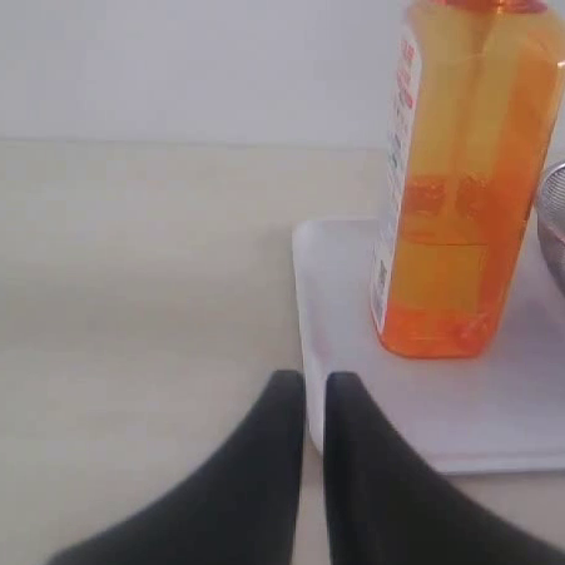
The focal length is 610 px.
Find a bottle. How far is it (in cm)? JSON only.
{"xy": [481, 68], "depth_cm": 28.9}
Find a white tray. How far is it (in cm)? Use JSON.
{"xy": [545, 401], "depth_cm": 37.0}
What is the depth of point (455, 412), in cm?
36.0
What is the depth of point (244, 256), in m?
0.494
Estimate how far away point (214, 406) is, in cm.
35.7
